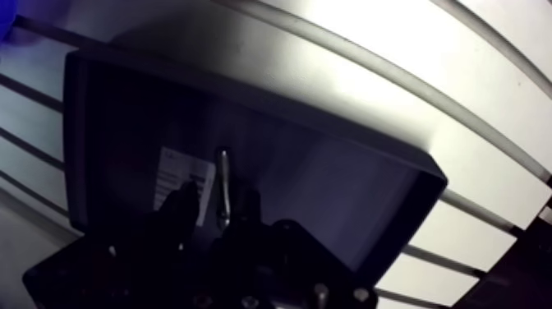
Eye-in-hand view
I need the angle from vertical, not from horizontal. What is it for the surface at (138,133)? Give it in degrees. 89 deg
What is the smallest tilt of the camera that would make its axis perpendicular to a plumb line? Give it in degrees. 63 deg
